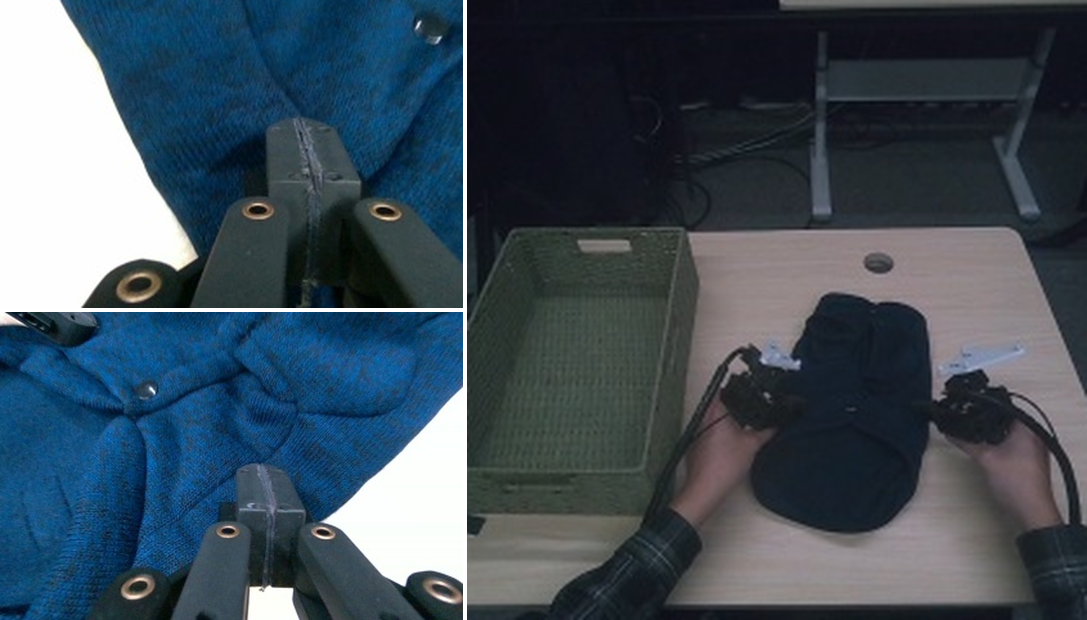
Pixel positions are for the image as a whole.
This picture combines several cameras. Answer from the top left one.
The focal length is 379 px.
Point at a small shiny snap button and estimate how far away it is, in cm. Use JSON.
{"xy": [431, 26], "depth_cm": 12.9}
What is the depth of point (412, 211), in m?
0.070
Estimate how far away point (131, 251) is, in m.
0.106
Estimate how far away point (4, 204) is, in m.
0.108
